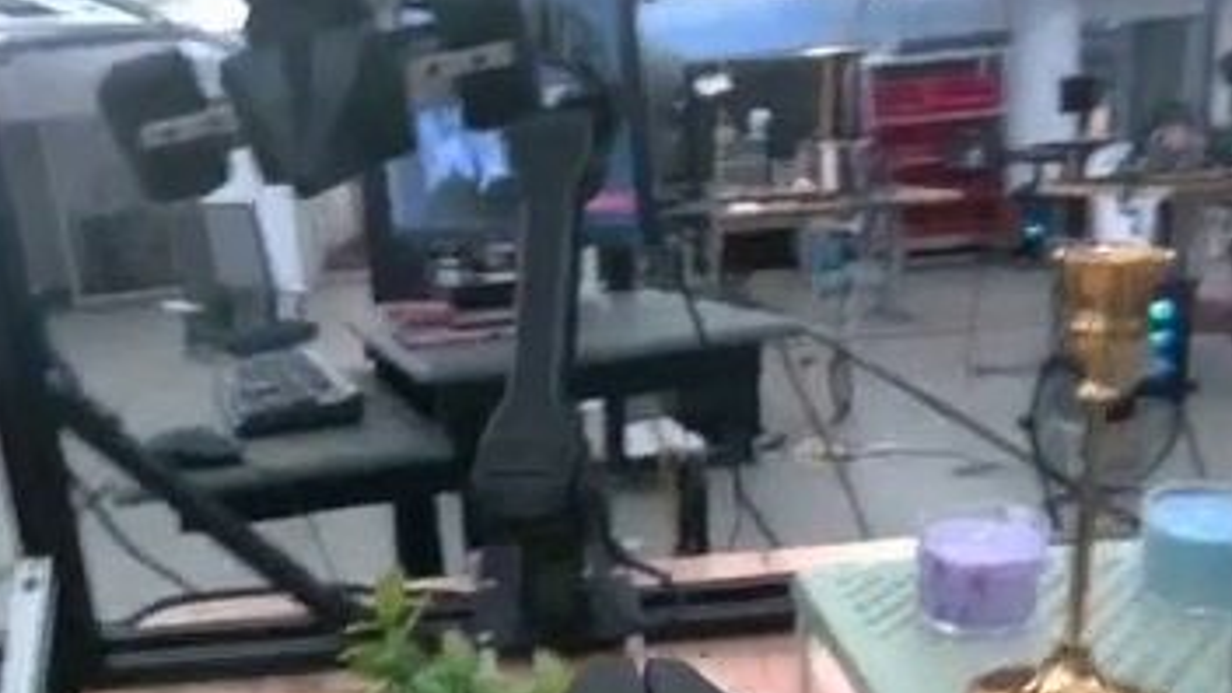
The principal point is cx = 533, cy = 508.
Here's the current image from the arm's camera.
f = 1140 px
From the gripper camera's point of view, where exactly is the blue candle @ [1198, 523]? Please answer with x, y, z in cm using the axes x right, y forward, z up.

27.0, 45.9, -0.5

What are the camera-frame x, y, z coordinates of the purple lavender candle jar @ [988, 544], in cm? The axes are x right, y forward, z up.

18.8, 46.8, -1.3

